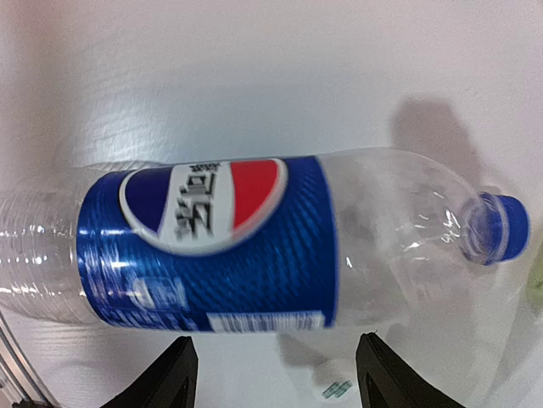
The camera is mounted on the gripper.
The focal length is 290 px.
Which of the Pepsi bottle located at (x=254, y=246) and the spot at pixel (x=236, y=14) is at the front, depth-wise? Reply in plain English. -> The closer one is the Pepsi bottle located at (x=254, y=246).
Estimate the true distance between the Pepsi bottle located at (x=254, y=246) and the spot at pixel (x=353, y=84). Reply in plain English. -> It's about 9.0 cm.
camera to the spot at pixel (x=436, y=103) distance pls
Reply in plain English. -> About 12.1 cm.
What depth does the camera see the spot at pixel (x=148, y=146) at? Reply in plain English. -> It's about 12.1 cm away.
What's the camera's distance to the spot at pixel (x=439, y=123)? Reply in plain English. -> I'd estimate 12.3 cm.
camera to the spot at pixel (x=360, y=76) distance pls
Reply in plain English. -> 11.8 cm, roughly.
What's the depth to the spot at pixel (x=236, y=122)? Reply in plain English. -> I'd estimate 12.1 cm.
